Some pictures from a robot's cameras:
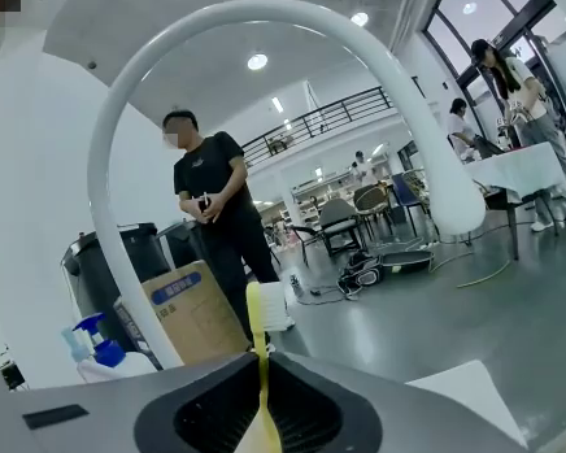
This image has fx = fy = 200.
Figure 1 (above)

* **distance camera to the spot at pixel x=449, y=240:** 167 cm
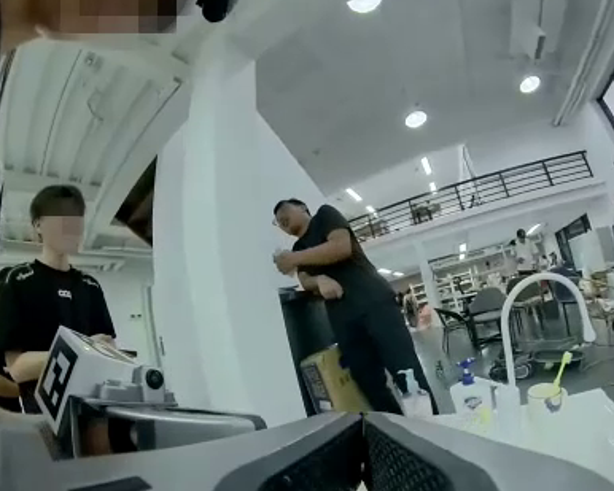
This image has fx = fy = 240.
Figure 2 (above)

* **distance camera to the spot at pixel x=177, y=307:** 150 cm
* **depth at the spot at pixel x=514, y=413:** 31 cm
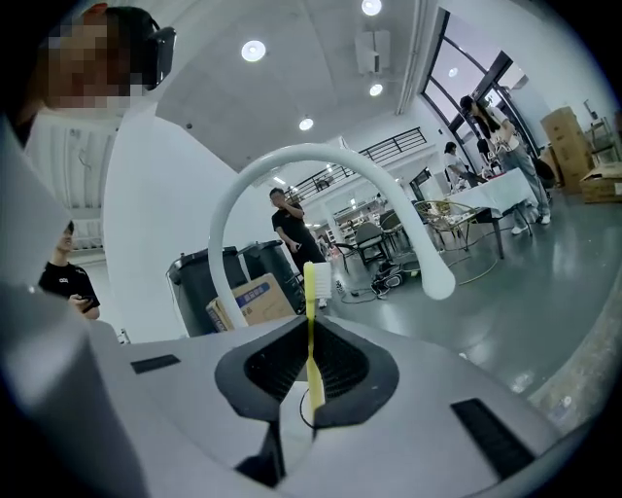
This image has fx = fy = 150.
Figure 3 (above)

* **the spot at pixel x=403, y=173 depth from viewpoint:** 581 cm
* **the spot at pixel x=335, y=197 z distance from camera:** 614 cm
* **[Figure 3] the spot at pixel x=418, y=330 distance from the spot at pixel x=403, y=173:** 725 cm
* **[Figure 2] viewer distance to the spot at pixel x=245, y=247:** 86 cm
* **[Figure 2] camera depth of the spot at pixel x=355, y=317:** 106 cm
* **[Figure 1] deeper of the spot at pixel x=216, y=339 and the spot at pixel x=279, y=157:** The spot at pixel x=279, y=157
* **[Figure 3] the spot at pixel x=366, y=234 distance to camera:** 237 cm
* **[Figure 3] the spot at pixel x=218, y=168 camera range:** 229 cm
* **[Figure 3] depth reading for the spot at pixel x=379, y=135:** 514 cm
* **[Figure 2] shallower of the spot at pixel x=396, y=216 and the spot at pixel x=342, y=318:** The spot at pixel x=342, y=318
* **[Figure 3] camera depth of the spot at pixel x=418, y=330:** 76 cm
